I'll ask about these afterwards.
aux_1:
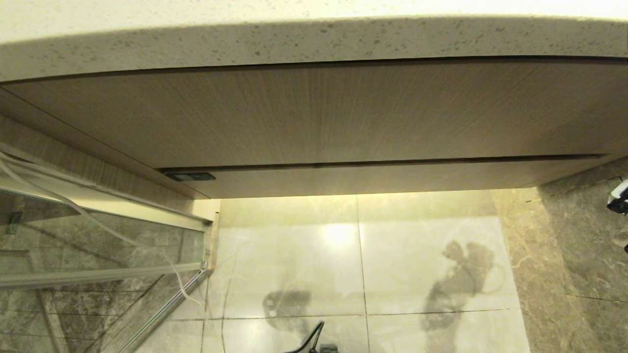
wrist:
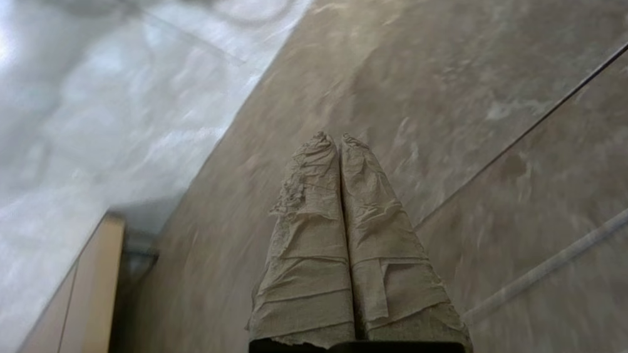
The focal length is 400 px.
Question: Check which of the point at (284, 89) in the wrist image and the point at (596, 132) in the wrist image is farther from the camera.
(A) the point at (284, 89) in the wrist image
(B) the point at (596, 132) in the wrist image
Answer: (A)

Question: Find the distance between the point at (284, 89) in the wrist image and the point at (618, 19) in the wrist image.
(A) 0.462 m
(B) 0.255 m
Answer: (A)

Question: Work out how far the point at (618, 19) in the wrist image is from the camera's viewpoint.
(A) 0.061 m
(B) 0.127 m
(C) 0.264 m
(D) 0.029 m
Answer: (C)

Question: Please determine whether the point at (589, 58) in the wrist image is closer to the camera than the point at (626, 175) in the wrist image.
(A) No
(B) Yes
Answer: (A)

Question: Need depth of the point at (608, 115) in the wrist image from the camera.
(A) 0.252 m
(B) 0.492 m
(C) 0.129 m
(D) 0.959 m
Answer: (A)

